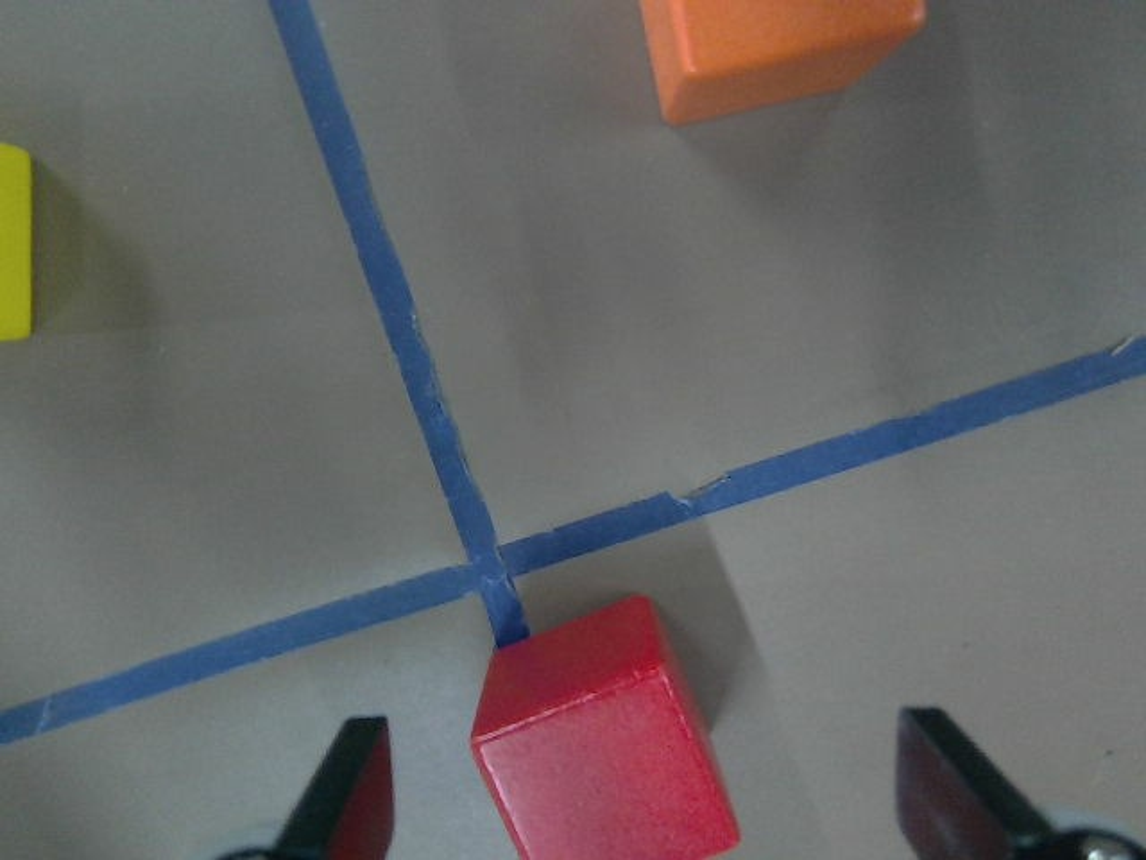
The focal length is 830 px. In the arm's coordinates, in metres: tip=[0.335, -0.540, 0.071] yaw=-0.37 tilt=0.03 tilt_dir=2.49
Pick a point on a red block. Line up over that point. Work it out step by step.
Red block: pixel (591, 739)
Spot straight below the gripper: (634, 682)
Offset right in the image ≈ -0.010 m
Offset up in the image ≈ -0.013 m
Image right, in the arm's axes = (cos(yaw), sin(yaw)) = (cos(-0.37), sin(-0.37)) = (0.932, -0.362)
Image up, in the arm's axes = (-sin(yaw), cos(yaw)) = (0.362, 0.932)
Move = offset right × image right + offset up × image up = -0.010 × (0.932, -0.362) + (-0.013) × (0.362, 0.932) = (-0.014, -0.008) m
New position = tip + move = (0.335, -0.540) + (-0.014, -0.008) = (0.321, -0.548) m
Distance to move = √((-0.014)² + (-0.008)²) = 0.016 m
Lined up to begin with (within 0.02 m)? 0.016 < 0.02, so yes
